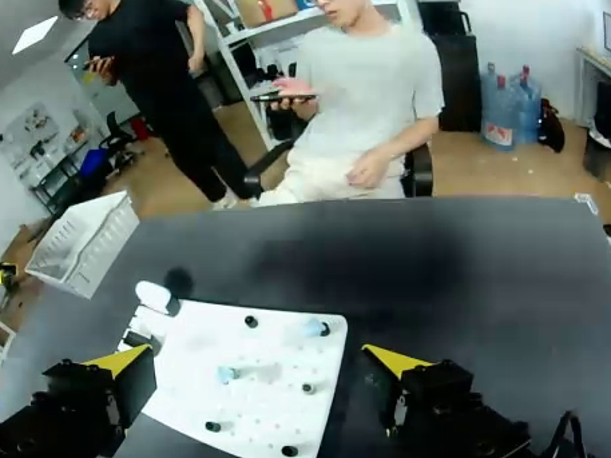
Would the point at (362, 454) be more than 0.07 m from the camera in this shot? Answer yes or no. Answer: yes
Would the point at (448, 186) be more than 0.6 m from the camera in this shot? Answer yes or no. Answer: yes
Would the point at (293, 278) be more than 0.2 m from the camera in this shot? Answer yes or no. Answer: yes
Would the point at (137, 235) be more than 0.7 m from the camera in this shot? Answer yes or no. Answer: no
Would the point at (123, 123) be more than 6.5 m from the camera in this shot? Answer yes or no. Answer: no
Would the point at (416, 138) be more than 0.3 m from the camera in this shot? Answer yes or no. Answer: yes
